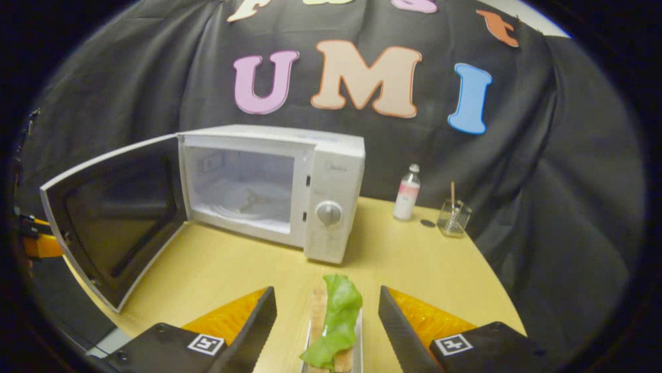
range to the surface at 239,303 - 99 millimetres.
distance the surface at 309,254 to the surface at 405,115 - 571 millimetres.
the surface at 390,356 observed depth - 208 millimetres.
